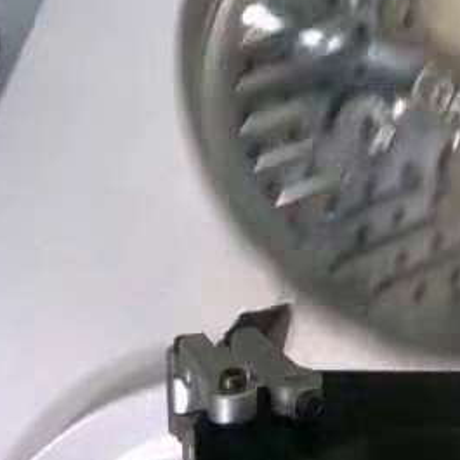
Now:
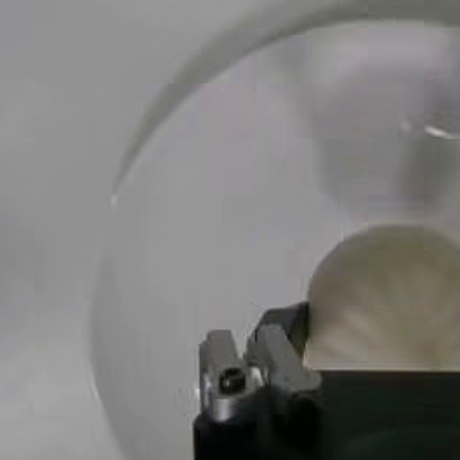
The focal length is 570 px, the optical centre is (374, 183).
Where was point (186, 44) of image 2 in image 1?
[52, 388]
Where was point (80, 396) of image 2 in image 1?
out of view
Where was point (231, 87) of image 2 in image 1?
[80, 430]
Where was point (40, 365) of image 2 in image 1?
out of view
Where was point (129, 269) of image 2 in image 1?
out of view
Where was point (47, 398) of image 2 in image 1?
out of view
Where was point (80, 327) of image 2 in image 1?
out of view
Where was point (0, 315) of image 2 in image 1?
out of view
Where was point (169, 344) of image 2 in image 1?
out of view
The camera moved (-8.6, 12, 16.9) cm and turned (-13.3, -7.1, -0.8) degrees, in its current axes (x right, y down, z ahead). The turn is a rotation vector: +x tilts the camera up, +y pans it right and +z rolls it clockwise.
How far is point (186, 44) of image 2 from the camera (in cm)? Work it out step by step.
In image 1: (52, 388)
Lens distortion: small
Corrected for the turn = (52, 388) rotated by (13.3, 7.1, 0.8) degrees = (151, 237)
Shift in y = 237 − 44 = 193 px
Pixels from centre = 237 − 183 = 54 px
Depth = (focal length × move down − pixels from centre × move ahead) ÷ shift = (570 × 12 − 54 × 16.9) ÷ 193 = (6840 − 912.6) ÷ 193 = 5927.4 ÷ 193 = 30.7 cm
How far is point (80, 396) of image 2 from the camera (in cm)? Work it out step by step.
In image 1: out of view, so can't triangulate
Depth by eye ≈ 32.1 cm
